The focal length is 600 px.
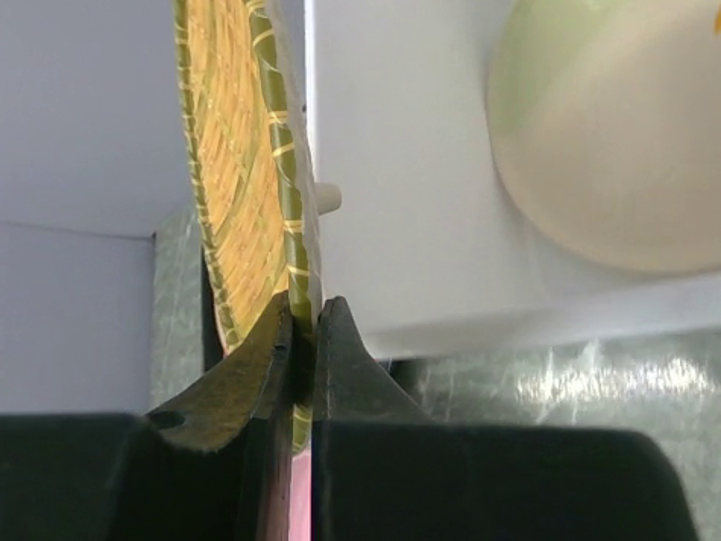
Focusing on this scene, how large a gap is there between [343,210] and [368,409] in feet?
0.73

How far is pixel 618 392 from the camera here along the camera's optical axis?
34.2 centimetres

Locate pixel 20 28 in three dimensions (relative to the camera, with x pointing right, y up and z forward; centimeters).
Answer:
(-28.1, 20.0, 46.5)

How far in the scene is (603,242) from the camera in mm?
311

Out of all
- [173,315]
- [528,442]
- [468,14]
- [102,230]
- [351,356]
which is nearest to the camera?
[528,442]

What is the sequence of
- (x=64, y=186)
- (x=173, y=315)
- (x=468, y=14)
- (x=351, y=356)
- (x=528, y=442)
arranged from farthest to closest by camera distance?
1. (x=173, y=315)
2. (x=64, y=186)
3. (x=468, y=14)
4. (x=351, y=356)
5. (x=528, y=442)

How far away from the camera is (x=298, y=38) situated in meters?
0.52

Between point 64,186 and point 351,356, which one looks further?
point 64,186

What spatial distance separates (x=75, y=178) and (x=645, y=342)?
0.69 metres

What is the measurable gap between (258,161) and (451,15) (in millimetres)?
227

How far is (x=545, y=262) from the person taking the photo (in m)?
0.37

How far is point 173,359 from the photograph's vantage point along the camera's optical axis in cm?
85.3

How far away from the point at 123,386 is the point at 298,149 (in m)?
0.91

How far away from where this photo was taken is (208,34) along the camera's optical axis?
0.690 feet

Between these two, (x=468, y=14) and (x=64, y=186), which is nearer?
(x=468, y=14)

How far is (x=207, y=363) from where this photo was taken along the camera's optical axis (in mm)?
714

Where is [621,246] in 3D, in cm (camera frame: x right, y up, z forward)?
(13.0, 1.2, 30.3)

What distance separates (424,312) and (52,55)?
16.62 inches

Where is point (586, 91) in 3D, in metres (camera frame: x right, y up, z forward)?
(0.123, 0.097, 0.325)

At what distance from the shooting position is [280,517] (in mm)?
82

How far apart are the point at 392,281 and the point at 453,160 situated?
93mm

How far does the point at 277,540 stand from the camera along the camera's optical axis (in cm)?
8.2

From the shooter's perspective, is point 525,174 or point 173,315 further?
point 173,315
